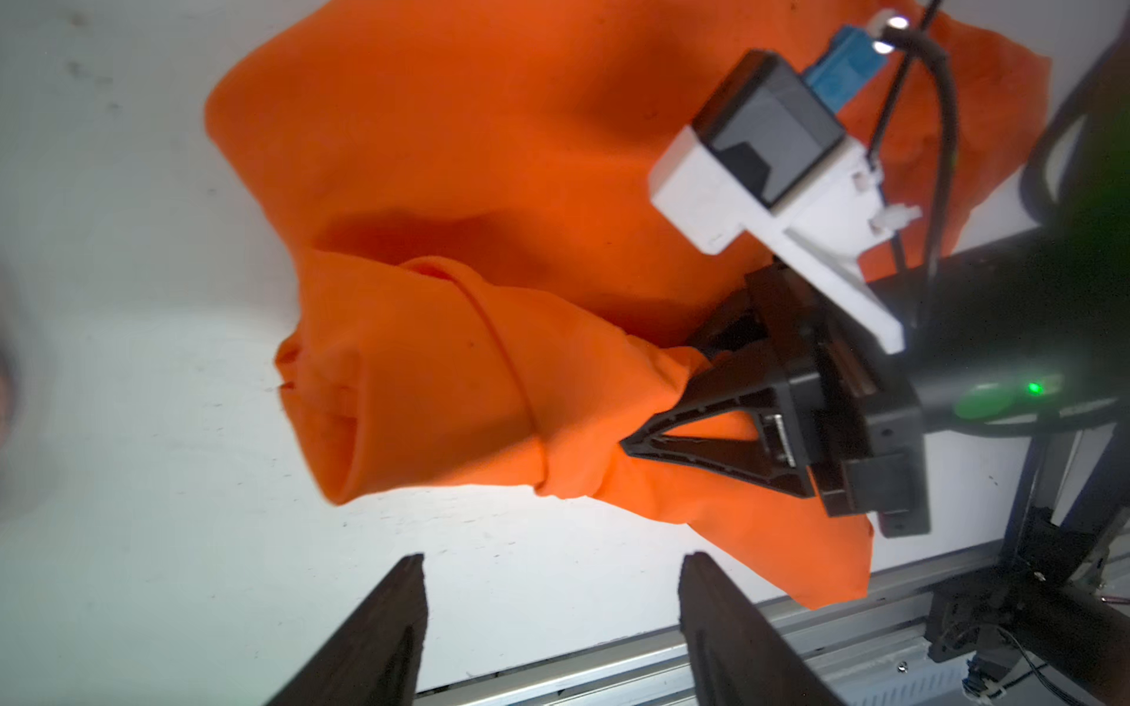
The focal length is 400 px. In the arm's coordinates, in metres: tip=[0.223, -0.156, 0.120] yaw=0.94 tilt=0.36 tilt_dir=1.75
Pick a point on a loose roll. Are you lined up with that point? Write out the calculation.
Loose roll: at (428, 396)
Spot straight below the gripper: (534, 491)
Offset right in the image ≈ -0.030 m
Offset up in the image ≈ 0.035 m
Image right, in the arm's axes = (cos(yaw), sin(yaw)) = (cos(0.94), sin(0.94)) = (0.590, 0.808)
Image up, in the arm's axes = (-sin(yaw), cos(yaw)) = (-0.808, 0.590)
Move = offset right × image right + offset up × image up = -0.030 × (0.590, 0.808) + 0.035 × (-0.808, 0.590) = (-0.046, -0.004) m
New position = tip + move = (0.223, -0.156) + (-0.046, -0.004) = (0.177, -0.160) m
Distance to move = √((-0.046)² + (-0.004)²) = 0.046 m
Lined up (within 0.02 m)? 0.046 ≥ 0.02, so no
